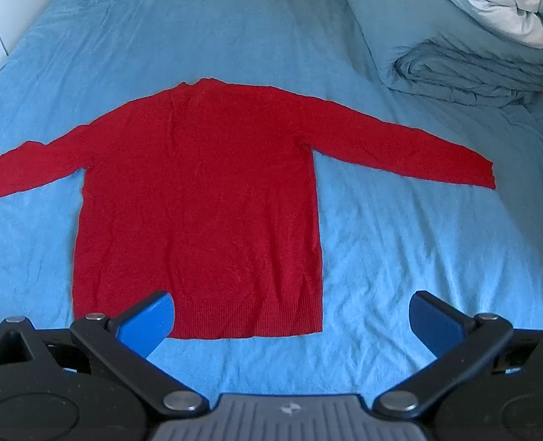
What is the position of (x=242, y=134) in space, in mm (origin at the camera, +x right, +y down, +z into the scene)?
(-63, -182, 770)

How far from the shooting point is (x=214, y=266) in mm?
607

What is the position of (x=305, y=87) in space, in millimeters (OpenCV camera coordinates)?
(81, -331, 874)

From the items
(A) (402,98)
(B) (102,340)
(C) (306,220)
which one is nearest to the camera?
(B) (102,340)

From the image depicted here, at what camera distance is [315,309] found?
57.4 centimetres

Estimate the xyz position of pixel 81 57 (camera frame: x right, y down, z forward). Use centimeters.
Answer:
(-59.2, -50.1, 94.8)

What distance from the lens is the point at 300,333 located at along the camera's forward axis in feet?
1.81

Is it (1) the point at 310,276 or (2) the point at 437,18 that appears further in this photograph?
(2) the point at 437,18

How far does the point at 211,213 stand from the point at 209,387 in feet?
1.00

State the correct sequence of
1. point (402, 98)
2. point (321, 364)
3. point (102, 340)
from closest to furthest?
point (102, 340) < point (321, 364) < point (402, 98)

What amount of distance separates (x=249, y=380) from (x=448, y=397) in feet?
1.66

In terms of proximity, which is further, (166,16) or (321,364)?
(166,16)

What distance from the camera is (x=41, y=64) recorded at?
0.93 metres

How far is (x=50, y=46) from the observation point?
0.98 meters

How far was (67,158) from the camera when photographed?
72.9 cm

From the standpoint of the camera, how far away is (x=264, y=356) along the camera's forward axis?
534mm

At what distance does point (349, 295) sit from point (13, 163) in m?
0.80

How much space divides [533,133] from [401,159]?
0.46 meters

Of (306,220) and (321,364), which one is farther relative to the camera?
(306,220)

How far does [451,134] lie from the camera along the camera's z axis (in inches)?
31.59

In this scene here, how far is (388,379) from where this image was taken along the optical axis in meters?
0.51

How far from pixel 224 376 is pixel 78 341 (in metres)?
0.48

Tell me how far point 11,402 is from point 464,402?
0.279 ft
